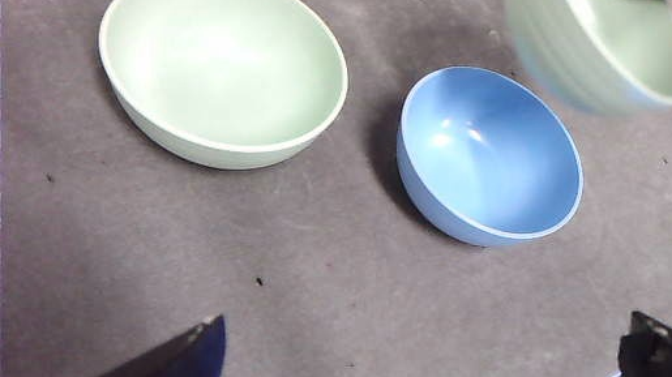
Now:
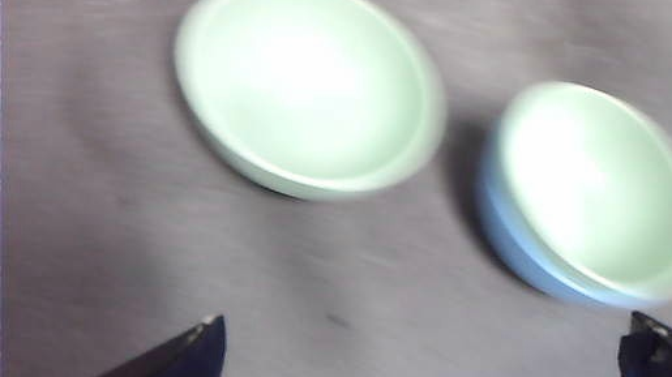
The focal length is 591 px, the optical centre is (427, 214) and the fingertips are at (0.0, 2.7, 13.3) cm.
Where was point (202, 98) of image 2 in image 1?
[129, 83]
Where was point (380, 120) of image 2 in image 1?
[303, 95]
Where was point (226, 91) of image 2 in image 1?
[151, 75]
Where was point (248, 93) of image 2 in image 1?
[174, 77]
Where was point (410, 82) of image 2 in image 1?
[329, 59]
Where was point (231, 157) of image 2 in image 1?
[158, 134]
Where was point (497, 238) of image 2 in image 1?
[417, 197]
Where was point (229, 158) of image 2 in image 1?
[155, 135]
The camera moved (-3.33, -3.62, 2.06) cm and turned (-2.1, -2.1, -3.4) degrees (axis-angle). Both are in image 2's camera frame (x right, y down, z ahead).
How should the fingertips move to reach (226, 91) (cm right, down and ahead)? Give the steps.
In image 1: (151, 75)
Lens distortion: small
Without the rotation = (151, 75) rotated by (2.1, 2.1, 3.4) degrees = (184, 39)
Disparity in y = 39 - 91 = -52 px
Pixels from centre = 39 - 214 = -175 px
Depth = (focal length · move down - pixels from centre · move ahead) / disparity = (591 · (-3.62) - (-175) · 2.06) / (-52) = (-2139.42 - (-360.5)) / (-52) = -1778.92 / (-52) = 34.2 cm
Right of the camera = (x - centre x) · depth / focal length = (226 - 427) · 34.2 / 591 = -11.6 cm
Down from the camera = (y - centre y) · depth / focal length = (91 - 214) · 34.2 / 591 = -7.1 cm
Offset = (right, down, depth) - fingertips = (-11.6, -7.1, 34.2) - (0.0, 2.7, 13.3) = (-11.6, -9.8, 20.9) cm
Between the fingers? no
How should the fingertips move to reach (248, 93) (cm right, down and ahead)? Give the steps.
In image 1: (174, 77)
Lens distortion: small
Without the rotation = (174, 77) rotated by (2.1, 2.1, 3.4) degrees = (206, 42)
Disparity in y = 42 - 93 = -51 px
Pixels from centre = 42 - 214 = -172 px
Depth = (focal length · move down - pixels from centre · move ahead) / disparity = (591 · (-3.62) - (-172) · 2.06) / (-51) = (-2139.42 - (-354.32)) / (-51) = -1785.1 / (-51) = 35.0 cm
Right of the camera = (x - centre x) · depth / focal length = (248 - 427) · 35.0 / 591 = -10.6 cm
Down from the camera = (y - centre y) · depth / focal length = (93 - 214) · 35.0 / 591 = -7.2 cm
Offset = (right, down, depth) - fingertips = (-10.6, -7.2, 35.0) - (0.0, 2.7, 13.3) = (-10.6, -9.9, 21.7) cm
Between the fingers? no
